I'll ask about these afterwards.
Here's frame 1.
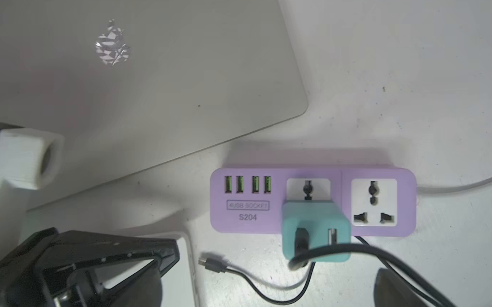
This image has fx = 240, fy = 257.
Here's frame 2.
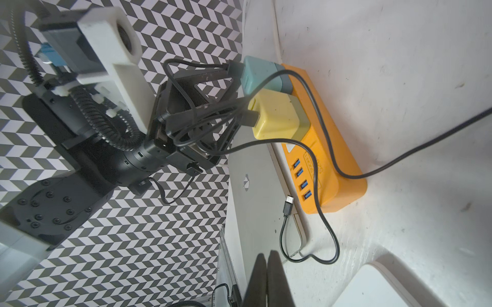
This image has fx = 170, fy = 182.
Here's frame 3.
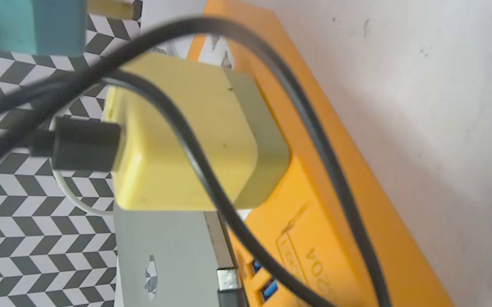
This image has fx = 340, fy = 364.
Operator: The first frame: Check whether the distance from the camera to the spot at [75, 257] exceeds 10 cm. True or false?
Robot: True.
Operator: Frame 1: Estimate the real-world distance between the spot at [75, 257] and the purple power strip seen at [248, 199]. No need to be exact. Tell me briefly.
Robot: Looks like 12 cm.
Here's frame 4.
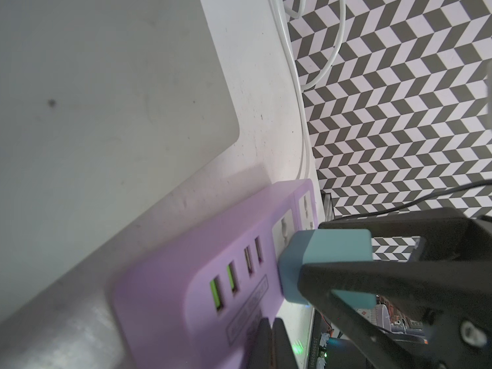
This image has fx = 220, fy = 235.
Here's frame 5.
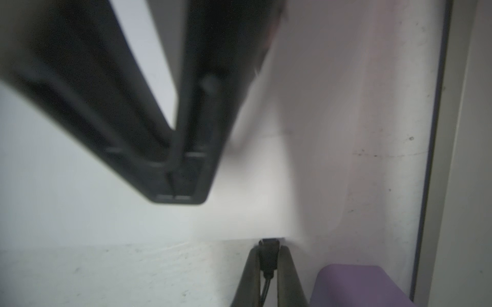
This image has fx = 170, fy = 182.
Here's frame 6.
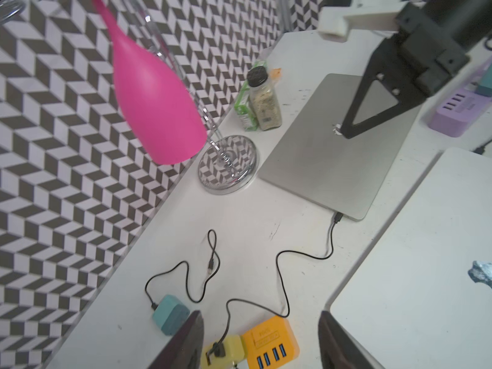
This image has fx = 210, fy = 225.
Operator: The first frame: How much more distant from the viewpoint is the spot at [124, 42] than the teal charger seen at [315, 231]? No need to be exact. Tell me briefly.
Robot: The gap is 7 cm.
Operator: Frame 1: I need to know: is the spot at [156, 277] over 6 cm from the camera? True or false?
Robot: True.
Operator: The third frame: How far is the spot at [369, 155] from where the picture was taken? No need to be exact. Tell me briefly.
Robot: It's roughly 11 cm from the lens.
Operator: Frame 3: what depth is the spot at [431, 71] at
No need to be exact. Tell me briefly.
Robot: It's 9 cm away.
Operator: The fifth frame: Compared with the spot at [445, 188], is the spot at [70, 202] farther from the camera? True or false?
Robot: False.
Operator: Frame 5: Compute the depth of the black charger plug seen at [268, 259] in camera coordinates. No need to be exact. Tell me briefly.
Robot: 9 cm, roughly.
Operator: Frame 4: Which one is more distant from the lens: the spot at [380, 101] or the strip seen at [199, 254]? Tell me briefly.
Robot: The spot at [380, 101] is the farther one.
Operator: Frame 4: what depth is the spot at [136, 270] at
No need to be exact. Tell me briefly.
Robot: It's about 8 cm away.
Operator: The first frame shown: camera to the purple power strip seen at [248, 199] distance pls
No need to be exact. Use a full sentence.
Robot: The camera is 18 cm from the purple power strip seen at [248, 199].
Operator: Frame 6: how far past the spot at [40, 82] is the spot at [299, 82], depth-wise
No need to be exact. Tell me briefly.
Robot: It's 20 cm deeper.
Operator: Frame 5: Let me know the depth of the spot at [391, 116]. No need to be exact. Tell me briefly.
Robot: The spot at [391, 116] sits about 9 cm away.
